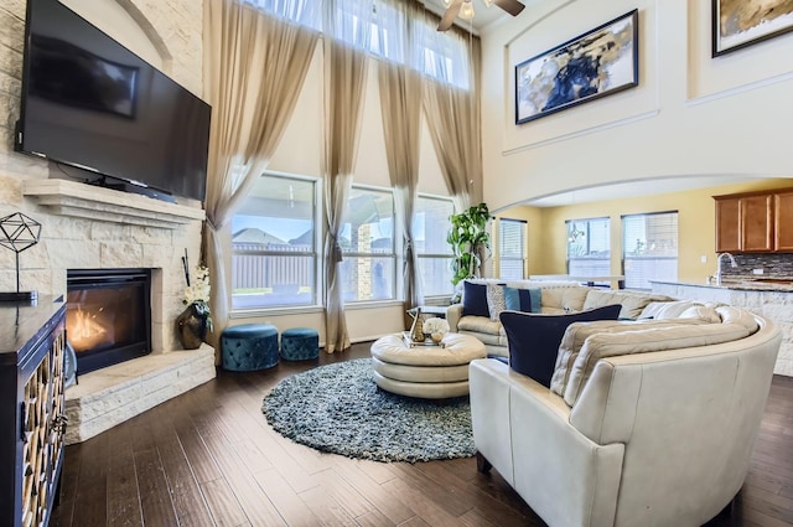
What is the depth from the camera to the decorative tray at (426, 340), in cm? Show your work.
Edges: (401, 338), (443, 338)
Actual size across the view ≈ 36.5 cm
Size in pixels = 443 − 401 = 42 px
Focal length ≈ 380 px
Depth = focal length × actual size / size in pixels = 380 × 36.5 / 42 = 330.2 cm
